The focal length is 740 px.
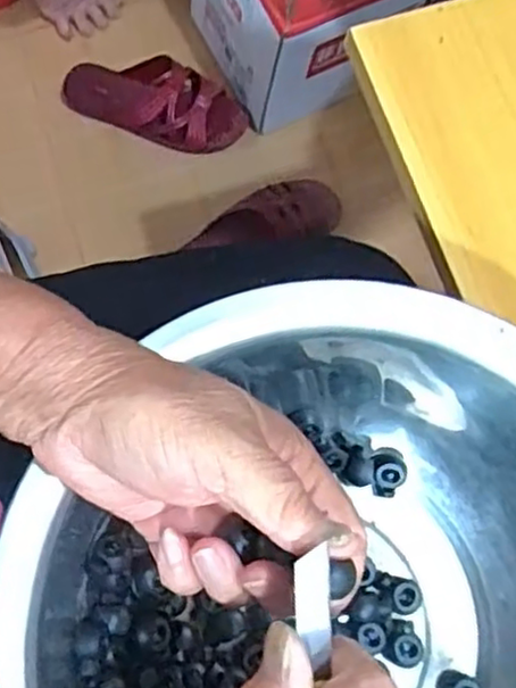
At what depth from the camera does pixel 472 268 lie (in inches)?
15.74

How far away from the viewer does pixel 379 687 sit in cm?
23.3

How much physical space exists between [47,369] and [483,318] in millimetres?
195

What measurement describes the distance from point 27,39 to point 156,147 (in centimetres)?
23.3

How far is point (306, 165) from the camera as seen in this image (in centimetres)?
94.2

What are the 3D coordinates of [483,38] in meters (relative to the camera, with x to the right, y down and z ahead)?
(0.122, -0.170, 0.432)

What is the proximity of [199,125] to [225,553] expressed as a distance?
746mm

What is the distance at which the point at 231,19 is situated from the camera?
2.895ft

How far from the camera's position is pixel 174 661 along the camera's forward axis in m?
0.34

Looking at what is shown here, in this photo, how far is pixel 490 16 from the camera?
43.6 cm

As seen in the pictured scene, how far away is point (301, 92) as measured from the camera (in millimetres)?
901

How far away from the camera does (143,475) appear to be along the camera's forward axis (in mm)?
244

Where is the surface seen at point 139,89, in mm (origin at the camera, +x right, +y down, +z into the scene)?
(-153, -320, 917)

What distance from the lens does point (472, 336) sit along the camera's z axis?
340 mm

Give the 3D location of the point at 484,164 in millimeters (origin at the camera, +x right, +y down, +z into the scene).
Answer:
(118, -96, 415)
